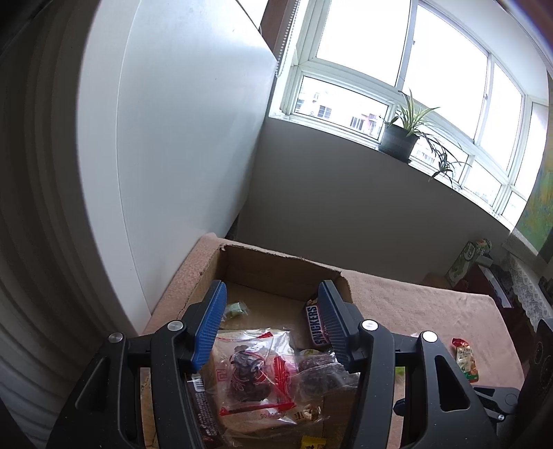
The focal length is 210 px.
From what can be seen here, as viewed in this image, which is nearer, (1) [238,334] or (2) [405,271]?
(1) [238,334]

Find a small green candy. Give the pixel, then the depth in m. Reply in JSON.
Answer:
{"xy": [237, 310], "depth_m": 0.234}

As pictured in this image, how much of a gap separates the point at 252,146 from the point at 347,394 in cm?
61.2

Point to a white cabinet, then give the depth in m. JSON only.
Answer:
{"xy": [173, 138], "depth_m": 0.188}

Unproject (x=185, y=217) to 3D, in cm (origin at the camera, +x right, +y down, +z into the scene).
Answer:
(-12.4, -1.6, 28.3)

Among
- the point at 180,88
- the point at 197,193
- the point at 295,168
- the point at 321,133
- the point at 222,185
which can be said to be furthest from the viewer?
the point at 295,168

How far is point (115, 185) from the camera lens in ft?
0.39

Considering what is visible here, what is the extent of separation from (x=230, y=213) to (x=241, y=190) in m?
0.10

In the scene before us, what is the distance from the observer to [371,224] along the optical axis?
0.78 m

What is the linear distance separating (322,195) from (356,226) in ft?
0.63

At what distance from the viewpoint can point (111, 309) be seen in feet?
0.49

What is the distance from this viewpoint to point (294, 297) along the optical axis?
28.3cm

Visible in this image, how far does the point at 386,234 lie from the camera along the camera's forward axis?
799 mm

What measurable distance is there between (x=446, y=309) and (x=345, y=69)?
1.43m

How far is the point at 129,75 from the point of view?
3.52 inches

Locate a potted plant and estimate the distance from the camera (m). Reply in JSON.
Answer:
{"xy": [401, 136], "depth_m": 0.605}

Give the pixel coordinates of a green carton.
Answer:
(467, 259)

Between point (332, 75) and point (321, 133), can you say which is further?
point (332, 75)

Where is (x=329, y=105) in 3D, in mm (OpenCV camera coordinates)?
(385, -832, 1225)

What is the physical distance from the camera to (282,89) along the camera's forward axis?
761 mm

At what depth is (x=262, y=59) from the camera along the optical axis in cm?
37.1
